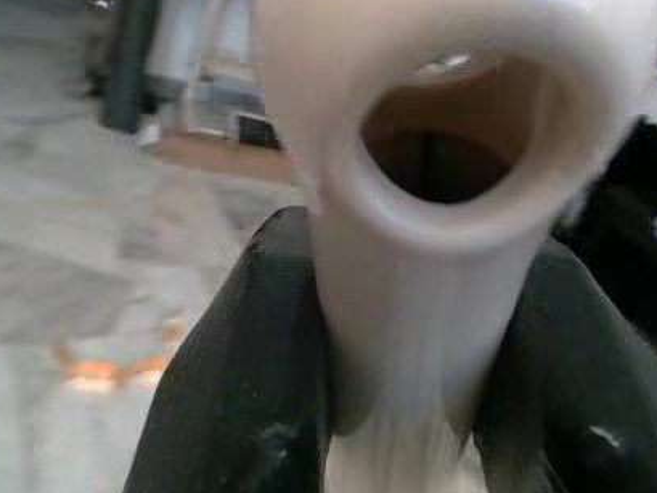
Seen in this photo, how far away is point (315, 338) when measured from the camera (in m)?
0.066

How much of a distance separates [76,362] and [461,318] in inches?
47.98

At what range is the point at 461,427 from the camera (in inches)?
3.20

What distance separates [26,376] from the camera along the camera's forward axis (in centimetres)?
112.0

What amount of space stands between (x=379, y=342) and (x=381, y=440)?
2.0 centimetres

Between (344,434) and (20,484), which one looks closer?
(344,434)

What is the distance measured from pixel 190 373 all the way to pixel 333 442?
2.9 cm

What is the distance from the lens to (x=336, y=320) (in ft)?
0.221

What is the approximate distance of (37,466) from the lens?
100.7 cm

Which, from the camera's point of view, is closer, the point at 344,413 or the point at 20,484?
the point at 344,413

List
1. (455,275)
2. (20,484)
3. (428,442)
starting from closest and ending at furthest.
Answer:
(455,275)
(428,442)
(20,484)

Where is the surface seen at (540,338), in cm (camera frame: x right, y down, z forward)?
(2.1, 0.9, 6.6)

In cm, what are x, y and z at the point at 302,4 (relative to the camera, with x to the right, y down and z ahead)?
(-0.2, -2.3, 6.1)

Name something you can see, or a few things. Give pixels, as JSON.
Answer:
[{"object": "broom handle", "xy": [453, 47]}]

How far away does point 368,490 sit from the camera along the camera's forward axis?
0.094 m

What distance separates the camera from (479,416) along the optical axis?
8.2 centimetres

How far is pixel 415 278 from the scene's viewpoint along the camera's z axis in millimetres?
59

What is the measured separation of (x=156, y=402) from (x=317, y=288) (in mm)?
19
